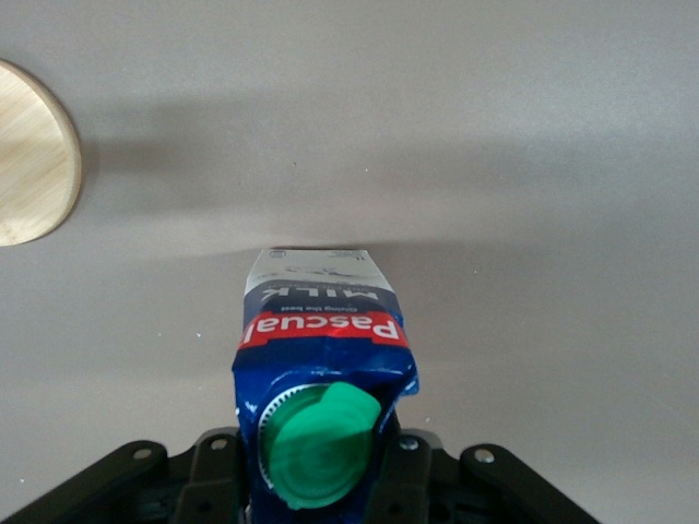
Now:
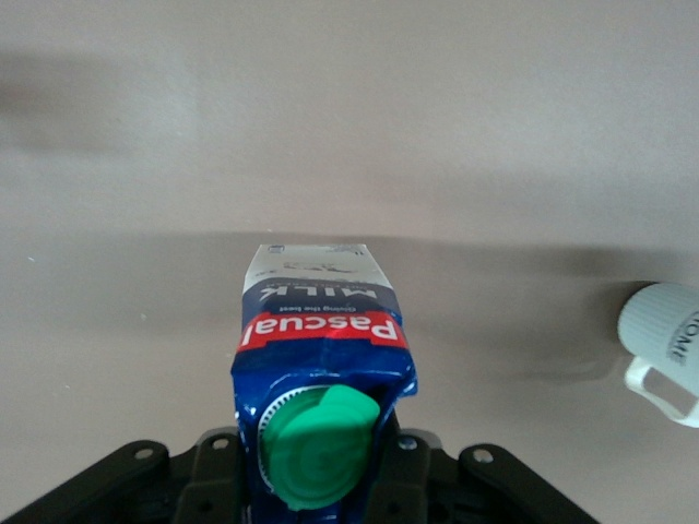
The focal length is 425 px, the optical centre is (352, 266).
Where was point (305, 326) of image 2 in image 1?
moved
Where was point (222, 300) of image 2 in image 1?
[420, 358]
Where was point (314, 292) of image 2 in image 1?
moved
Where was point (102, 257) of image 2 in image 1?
hidden
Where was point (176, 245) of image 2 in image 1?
hidden
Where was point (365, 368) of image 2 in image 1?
moved
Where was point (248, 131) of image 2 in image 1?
[450, 158]
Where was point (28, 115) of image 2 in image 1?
[195, 171]
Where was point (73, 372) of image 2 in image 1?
hidden
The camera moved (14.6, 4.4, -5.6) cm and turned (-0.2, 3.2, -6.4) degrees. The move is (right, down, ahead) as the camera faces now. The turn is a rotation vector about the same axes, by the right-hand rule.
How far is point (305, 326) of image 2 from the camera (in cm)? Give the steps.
Same point in image 1: it moved, so can't triangulate
Depth ≈ 13.4 cm
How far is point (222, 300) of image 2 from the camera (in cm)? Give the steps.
Same point in image 1: (420, 358)
Lens distortion: small
Without the rotation = (420, 358) rotated by (0.2, -3.2, 6.4) degrees = (385, 361)
Parallax in x = 385 − 222 = 163 px
Pixels from centre = 385 − 352 = 33 px
Depth = (focal length × move right − pixels from centre × move ahead) ÷ parallax = (425 × 14.6 − 33 × (-5.6)) ÷ 163 = (6205 − (-184.8)) ÷ 163 = 6389.8 ÷ 163 = 39.2 cm
